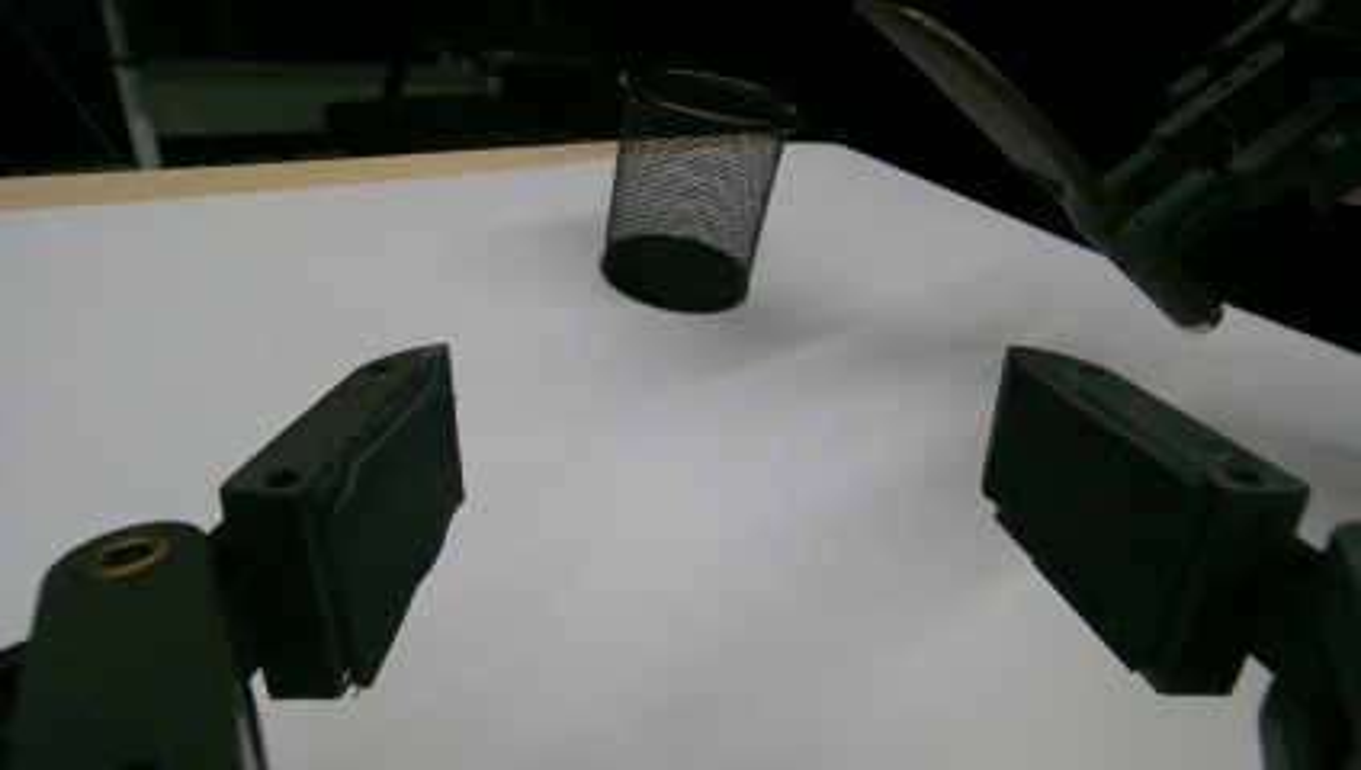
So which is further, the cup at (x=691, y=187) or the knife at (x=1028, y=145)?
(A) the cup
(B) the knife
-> A
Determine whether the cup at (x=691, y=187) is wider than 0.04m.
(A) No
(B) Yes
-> B
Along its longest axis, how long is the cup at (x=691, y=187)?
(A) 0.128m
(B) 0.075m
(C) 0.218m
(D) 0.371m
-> A
